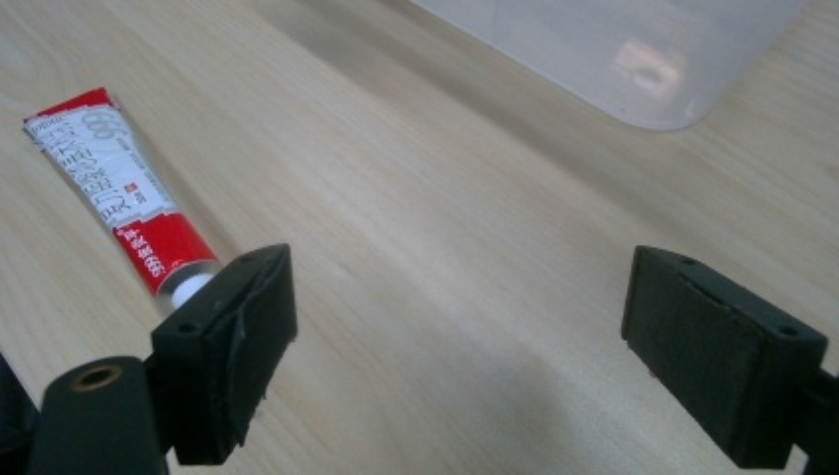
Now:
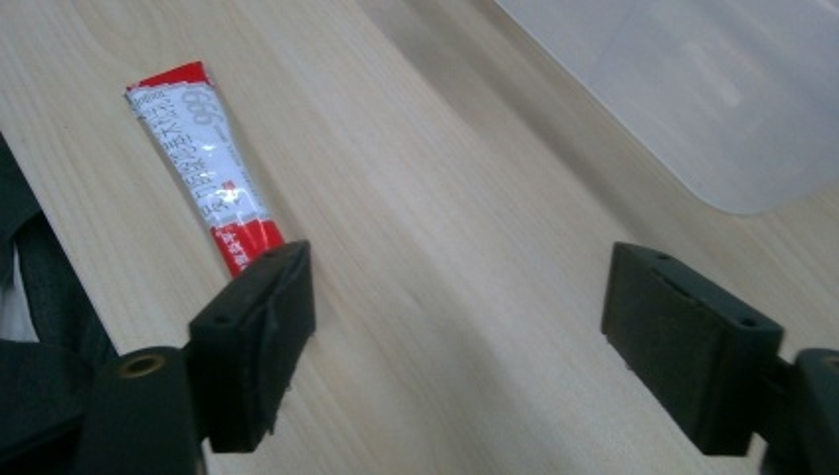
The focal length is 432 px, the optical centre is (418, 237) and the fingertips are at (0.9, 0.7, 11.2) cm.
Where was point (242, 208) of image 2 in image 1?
[146, 206]
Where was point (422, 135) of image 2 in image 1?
[336, 116]
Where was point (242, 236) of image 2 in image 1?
[147, 231]
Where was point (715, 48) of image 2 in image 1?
out of view
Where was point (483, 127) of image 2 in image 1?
[397, 99]
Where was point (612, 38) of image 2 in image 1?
out of view
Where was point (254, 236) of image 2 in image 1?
[161, 231]
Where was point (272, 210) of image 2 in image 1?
[182, 206]
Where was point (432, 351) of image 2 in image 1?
[373, 319]
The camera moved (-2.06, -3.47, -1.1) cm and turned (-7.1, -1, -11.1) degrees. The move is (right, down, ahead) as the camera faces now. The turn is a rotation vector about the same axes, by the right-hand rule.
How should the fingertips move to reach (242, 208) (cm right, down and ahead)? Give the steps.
Match in image 1: (146, 206)
Lens distortion: small
Without the rotation = (146, 206) rotated by (7.1, 1, 11.1) degrees = (166, 100)
Parallax in y = 100 − 208 = -108 px
Pixels from centre = 100 − 237 = -137 px
Depth = (focal length × move down − pixels from centre × move ahead) ÷ parallax = (432 × (-3.47) − (-137) × (-1.1)) ÷ (-108) = (-1499.04 − 150.7) ÷ (-108) = -1649.74 ÷ (-108) = 15.3 cm
Right of the camera = (x − centre x) × depth ÷ focal length = (242 − 418) × 15.3 ÷ 432 = -6.2 cm
Down from the camera = (y − centre y) × depth ÷ focal length = (208 − 237) × 15.3 ÷ 432 = -1.0 cm
Offset = (right, down, depth) − fingertips = (-6.2, -1.0, 15.3) − (0.9, 0.7, 11.2) = (-7.1, -1.7, 4.1) cm
Is that point where the fingertips would close? no
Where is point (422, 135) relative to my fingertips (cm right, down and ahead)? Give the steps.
Match in image 1: (336, 116)
Lens distortion: small
Without the rotation = (336, 116) rotated by (7.1, 1, 11.1) degrees = (371, 43)
Parallax in y = 43 − 135 = -92 px
Pixels from centre = 43 − 237 = -194 px
Depth = (focal length × move down − pixels from centre × move ahead) ÷ parallax = (432 × (-3.47) − (-194) × (-1.1)) ÷ (-92) = (-1499.04 − 213.4) ÷ (-92) = -1712.44 ÷ (-92) = 18.6 cm
Right of the camera = (x − centre x) × depth ÷ focal length = (422 − 418) × 18.6 ÷ 432 = 0.2 cm
Down from the camera = (y − centre y) × depth ÷ focal length = (135 − 237) × 18.6 ÷ 432 = -4.4 cm
Offset = (right, down, depth) − fingertips = (0.2, -4.4, 18.6) − (0.9, 0.7, 11.2) = (-0.7, -5.1, 7.4) cm
Is that point where the fingertips would close? no
